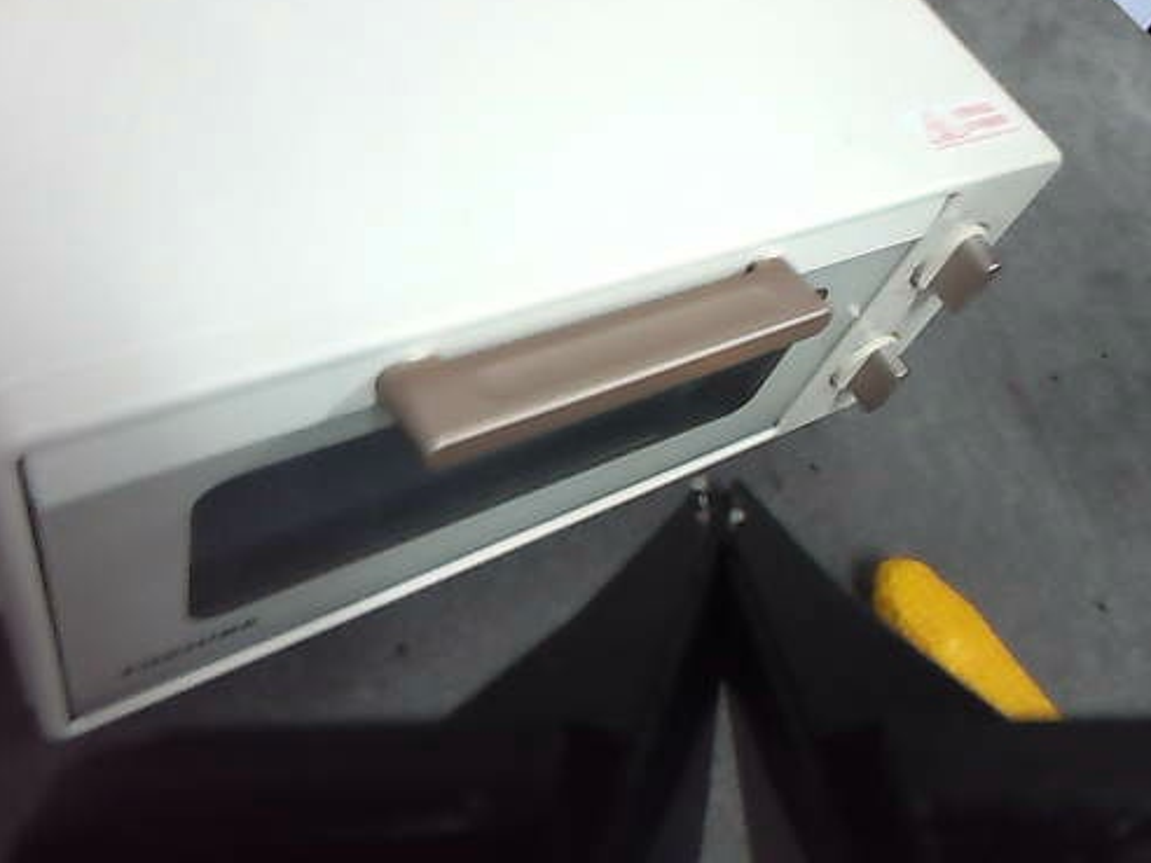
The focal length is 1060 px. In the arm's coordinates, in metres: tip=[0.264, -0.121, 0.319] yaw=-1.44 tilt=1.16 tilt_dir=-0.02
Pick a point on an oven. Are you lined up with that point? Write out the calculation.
Oven: at (422, 90)
Spot straight below the gripper: (536, 848)
Gap right in the image ≈ -0.059 m
Gap up in the image ≈ 0.194 m
Image right, in the arm's axes = (cos(yaw), sin(yaw)) = (cos(-1.44), sin(-1.44)) = (0.130, -0.991)
Image up, in the arm's axes = (-sin(yaw), cos(yaw)) = (0.991, 0.130)
Move = gap right · image right + gap up · image up = -0.059 · (0.130, -0.991) + 0.194 · (0.991, 0.130) = (0.185, 0.084) m
New position = tip + move = (0.264, -0.121) + (0.185, 0.084) = (0.449, -0.037) m
Distance to move = √(0.185² + 0.084²) = 0.203 m
Lined up (within 0.02 m)? 0.203 ≥ 0.02, so no
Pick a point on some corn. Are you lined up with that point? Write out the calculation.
Corn: at (957, 641)
Spot straight below the gripper: (536, 848)
Gap right in the image ≈ 0.203 m
Gap up in the image ≈ 0.152 m
Image right, in the arm's axes = (cos(yaw), sin(yaw)) = (cos(-1.44), sin(-1.44)) = (0.130, -0.991)
Image up, in the arm's axes = (-sin(yaw), cos(yaw)) = (0.991, 0.130)
Move = gap right · image right + gap up · image up = 0.203 · (0.130, -0.991) + 0.152 · (0.991, 0.130) = (0.177, -0.181) m
New position = tip + move = (0.264, -0.121) + (0.177, -0.181) = (0.441, -0.302) m
Distance to move = √(0.177² + (-0.181)²) = 0.253 m
Lined up (within 0.02 m)? 0.253 ≥ 0.02, so no
